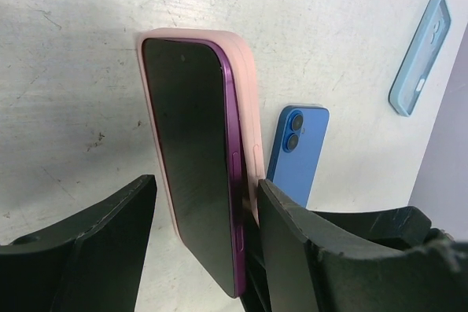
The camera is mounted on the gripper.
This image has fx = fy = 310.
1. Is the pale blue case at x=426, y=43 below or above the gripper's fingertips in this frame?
above
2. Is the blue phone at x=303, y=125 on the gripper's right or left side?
right
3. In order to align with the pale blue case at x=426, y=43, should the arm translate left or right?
right
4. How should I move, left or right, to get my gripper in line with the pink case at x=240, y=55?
right
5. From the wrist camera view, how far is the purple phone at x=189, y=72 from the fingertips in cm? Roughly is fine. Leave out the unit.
5
